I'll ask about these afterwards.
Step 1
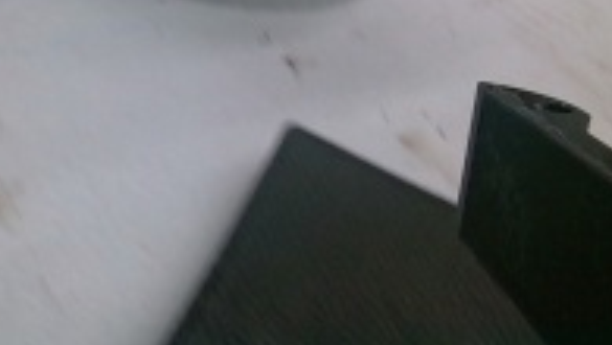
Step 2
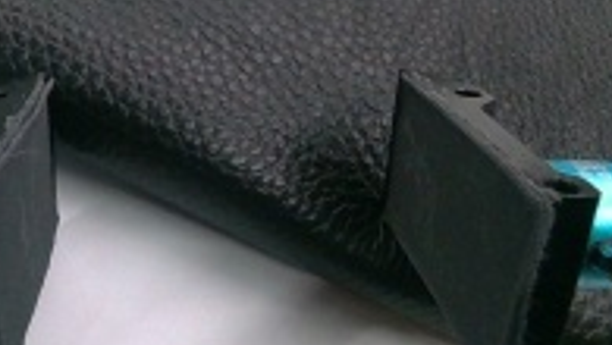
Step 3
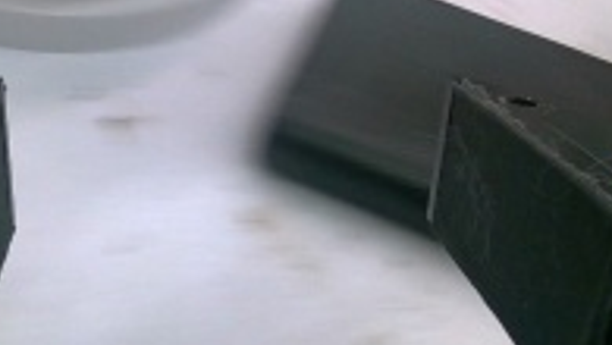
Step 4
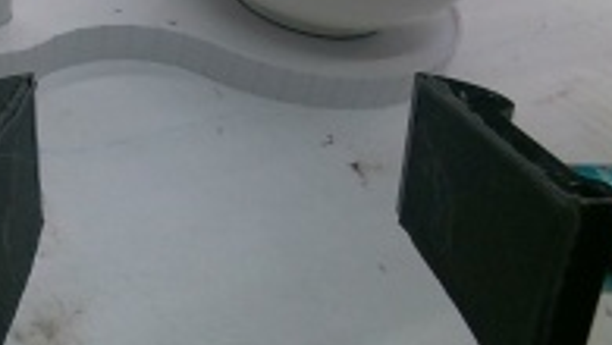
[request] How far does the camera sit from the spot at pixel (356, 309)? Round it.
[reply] The picture puts the spot at pixel (356, 309) at a depth of 0.21 m.
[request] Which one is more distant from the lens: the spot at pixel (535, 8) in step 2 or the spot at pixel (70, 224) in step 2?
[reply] Ranking the spot at pixel (535, 8) in step 2 and the spot at pixel (70, 224) in step 2 by depth, the farther comes out as the spot at pixel (535, 8) in step 2.
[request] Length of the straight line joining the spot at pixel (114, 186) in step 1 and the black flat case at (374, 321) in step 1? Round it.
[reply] The actual distance between the spot at pixel (114, 186) in step 1 and the black flat case at (374, 321) in step 1 is close to 0.08 m.
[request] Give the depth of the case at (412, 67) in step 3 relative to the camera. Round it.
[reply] The depth of the case at (412, 67) in step 3 is 0.23 m.
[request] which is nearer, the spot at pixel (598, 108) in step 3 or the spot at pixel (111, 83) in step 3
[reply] Comparing the spot at pixel (598, 108) in step 3 and the spot at pixel (111, 83) in step 3, the smaller distance from the camera belongs to the spot at pixel (111, 83) in step 3.
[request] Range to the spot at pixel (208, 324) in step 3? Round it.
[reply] From the lens, the spot at pixel (208, 324) in step 3 is about 0.17 m away.
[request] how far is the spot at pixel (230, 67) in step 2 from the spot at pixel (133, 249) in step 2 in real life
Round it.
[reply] From the spot at pixel (133, 249) in step 2 to the spot at pixel (230, 67) in step 2 it is 0.04 m.
